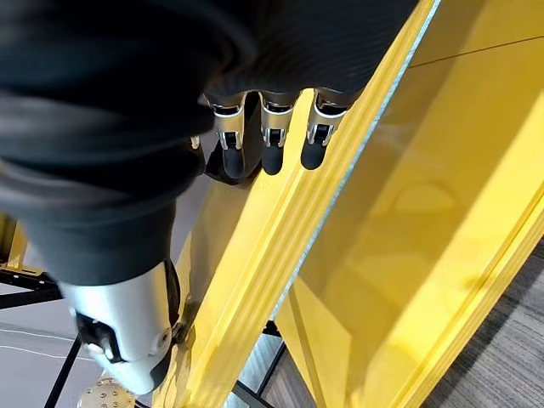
What's the depth to pixel (203, 381), in inches? Number only. 9.3
What's the camera's distance to pixel (179, 394), in inches? Number only. 10.2
Depth of pixel (257, 297) from the viewer, in inches? Number only. 8.7
Pixel (179, 394) to pixel (343, 222), how far, in inches? Number only. 16.6
I'm trying to figure out if pixel (343, 222) or pixel (387, 59) is closer to the camera. Which? pixel (387, 59)
Who's farther from the camera here, pixel (342, 313) or pixel (416, 261)? pixel (342, 313)
For the log: distance between pixel (387, 59) and pixel (257, 297), in inches? Number only. 7.8
